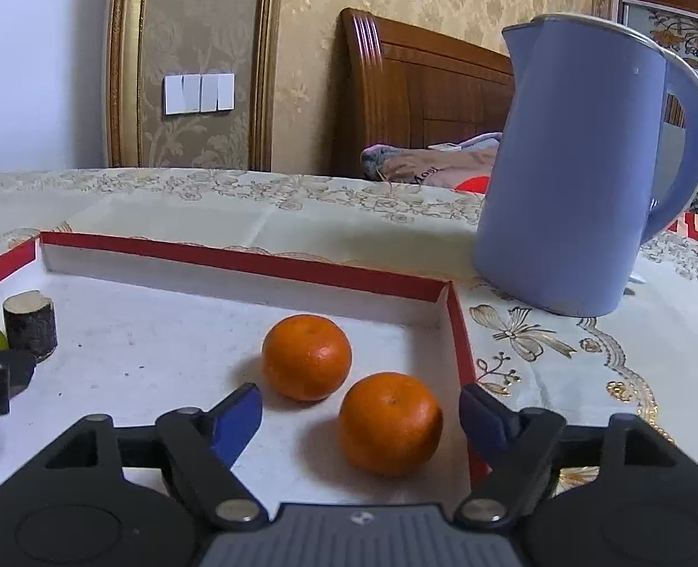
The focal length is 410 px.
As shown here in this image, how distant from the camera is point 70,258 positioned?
0.269 metres

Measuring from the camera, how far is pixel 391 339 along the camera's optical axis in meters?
0.245

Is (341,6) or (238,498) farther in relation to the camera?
(341,6)

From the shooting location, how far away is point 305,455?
168 millimetres

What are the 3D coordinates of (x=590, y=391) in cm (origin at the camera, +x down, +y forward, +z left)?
(6.4, 21.4, -14.3)

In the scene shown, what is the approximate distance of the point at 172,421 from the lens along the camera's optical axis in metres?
0.086

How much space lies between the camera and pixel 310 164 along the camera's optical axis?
1169mm

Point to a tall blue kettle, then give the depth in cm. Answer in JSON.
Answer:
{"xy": [580, 168], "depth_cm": 26.1}

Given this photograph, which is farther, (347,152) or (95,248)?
(347,152)

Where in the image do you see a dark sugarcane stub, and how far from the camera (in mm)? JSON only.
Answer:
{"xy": [30, 320], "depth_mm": 183}

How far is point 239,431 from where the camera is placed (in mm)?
111

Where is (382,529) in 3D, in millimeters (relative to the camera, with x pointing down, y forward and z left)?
(36, 53, -5)

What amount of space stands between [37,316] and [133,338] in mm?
61

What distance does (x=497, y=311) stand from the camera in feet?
0.950

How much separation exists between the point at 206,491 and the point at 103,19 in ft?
3.380

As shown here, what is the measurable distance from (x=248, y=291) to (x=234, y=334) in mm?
37

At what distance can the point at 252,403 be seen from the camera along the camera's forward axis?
12.2 centimetres

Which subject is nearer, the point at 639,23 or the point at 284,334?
the point at 284,334

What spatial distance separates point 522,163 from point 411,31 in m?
1.101
